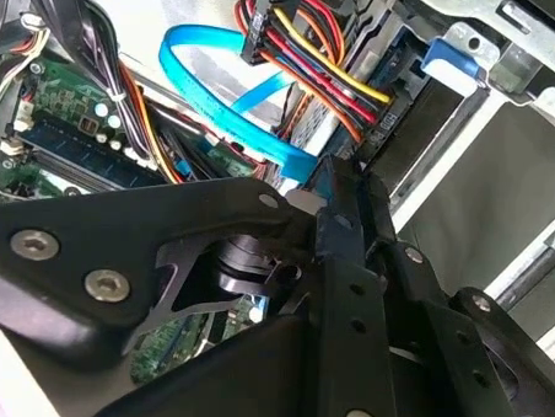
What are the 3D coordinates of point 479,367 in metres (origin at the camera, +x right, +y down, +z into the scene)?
(0.036, 0.028, 0.084)

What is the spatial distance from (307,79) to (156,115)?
0.428 ft

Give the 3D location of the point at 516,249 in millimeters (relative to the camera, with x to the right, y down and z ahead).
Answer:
(88, 15, 173)

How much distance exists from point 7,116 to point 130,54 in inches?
3.56

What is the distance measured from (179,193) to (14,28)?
213 millimetres

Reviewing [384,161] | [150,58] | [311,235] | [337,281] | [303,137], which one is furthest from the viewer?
[150,58]

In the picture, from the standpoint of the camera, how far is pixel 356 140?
0.525 feet

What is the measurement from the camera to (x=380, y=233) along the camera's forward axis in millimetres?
129

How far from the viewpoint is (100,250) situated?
78 millimetres

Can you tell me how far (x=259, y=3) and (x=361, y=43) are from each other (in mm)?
57

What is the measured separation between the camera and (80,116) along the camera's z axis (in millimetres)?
312

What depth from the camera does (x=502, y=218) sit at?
0.212 meters

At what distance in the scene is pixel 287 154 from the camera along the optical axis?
157 mm

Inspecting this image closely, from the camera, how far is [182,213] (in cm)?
9.6

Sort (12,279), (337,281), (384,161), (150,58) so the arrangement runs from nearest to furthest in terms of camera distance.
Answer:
(12,279), (337,281), (384,161), (150,58)

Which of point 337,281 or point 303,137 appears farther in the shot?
point 303,137

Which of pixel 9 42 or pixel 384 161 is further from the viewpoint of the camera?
pixel 9 42

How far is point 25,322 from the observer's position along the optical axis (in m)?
0.068

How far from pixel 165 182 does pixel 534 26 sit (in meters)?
0.245

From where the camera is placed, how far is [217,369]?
0.071 metres

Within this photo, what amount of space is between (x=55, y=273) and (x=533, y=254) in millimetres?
146

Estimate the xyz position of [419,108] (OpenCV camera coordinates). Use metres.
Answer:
(0.045, -0.031, 0.151)

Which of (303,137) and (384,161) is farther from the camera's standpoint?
(303,137)
